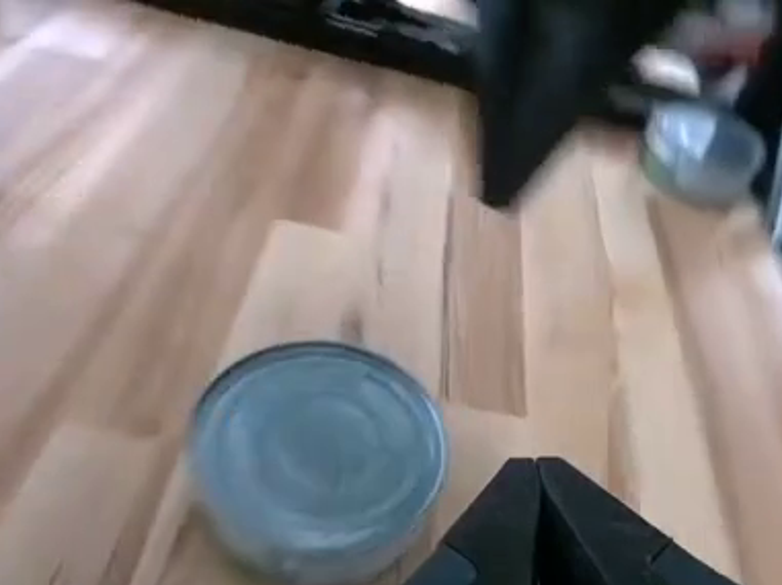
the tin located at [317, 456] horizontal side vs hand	Left
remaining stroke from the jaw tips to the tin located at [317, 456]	10.1 cm
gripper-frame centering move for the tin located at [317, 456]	Left 6.5 cm, down 4.5 cm
